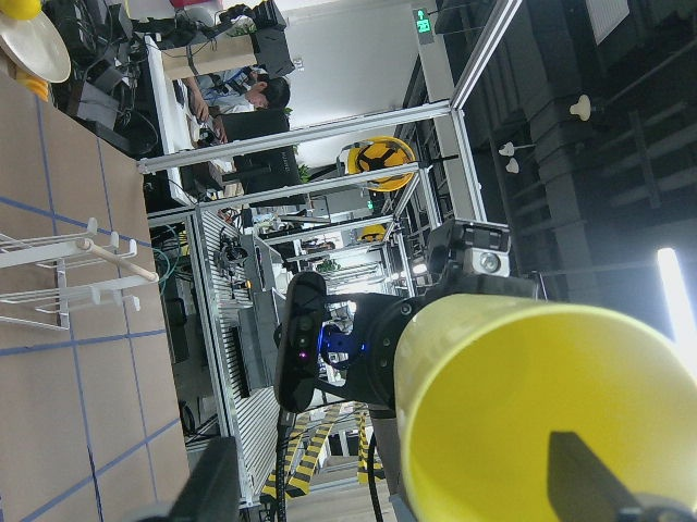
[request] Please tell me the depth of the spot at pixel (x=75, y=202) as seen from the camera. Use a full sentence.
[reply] From where the picture was taken, the spot at pixel (x=75, y=202) is about 103 centimetres away.
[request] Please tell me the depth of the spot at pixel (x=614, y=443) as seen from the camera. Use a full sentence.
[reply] From where the picture was taken, the spot at pixel (x=614, y=443) is about 17 centimetres away.
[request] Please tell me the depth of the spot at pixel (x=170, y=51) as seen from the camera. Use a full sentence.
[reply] From where the picture was taken, the spot at pixel (x=170, y=51) is about 217 centimetres away.
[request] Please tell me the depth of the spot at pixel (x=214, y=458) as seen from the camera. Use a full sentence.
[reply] From where the picture was taken, the spot at pixel (x=214, y=458) is about 13 centimetres away.
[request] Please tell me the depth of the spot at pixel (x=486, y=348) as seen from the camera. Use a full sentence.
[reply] From where the picture was taken, the spot at pixel (x=486, y=348) is about 20 centimetres away.
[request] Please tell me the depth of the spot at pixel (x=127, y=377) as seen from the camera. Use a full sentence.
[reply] From where the picture was taken, the spot at pixel (x=127, y=377) is about 111 centimetres away.
